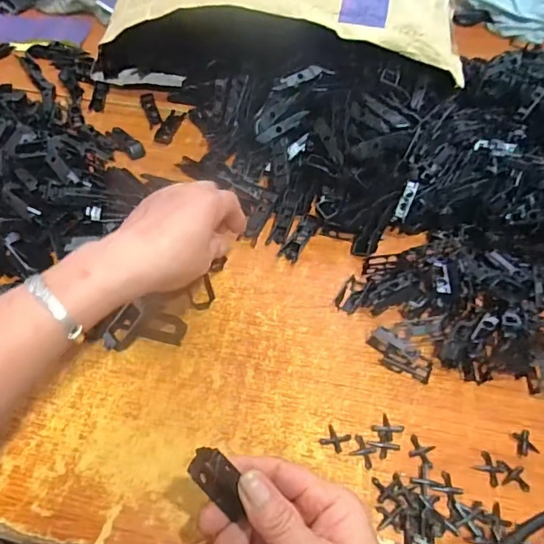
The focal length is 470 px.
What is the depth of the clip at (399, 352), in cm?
39.0
